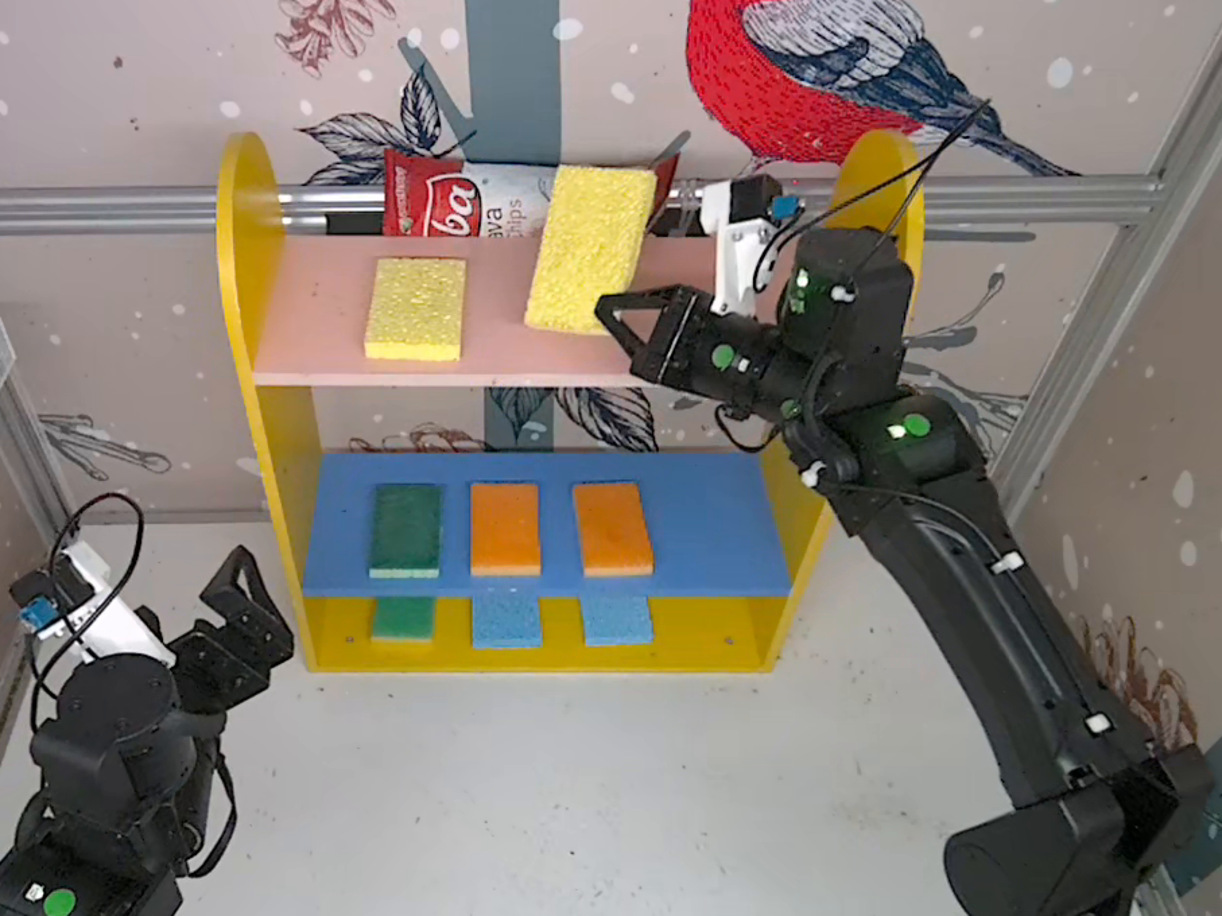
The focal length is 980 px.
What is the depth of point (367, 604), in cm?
111.7
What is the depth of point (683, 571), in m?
0.976
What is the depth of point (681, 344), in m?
0.652
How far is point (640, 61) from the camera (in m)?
0.881
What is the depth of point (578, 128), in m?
0.928
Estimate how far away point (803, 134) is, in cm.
93.0
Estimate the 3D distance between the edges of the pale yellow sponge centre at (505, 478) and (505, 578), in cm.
12.3
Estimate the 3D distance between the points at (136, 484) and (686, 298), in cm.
81.2
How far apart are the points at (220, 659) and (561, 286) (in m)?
0.380
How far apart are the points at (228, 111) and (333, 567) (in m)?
0.435
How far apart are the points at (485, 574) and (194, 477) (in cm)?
45.9
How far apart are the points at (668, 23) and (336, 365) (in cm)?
43.5
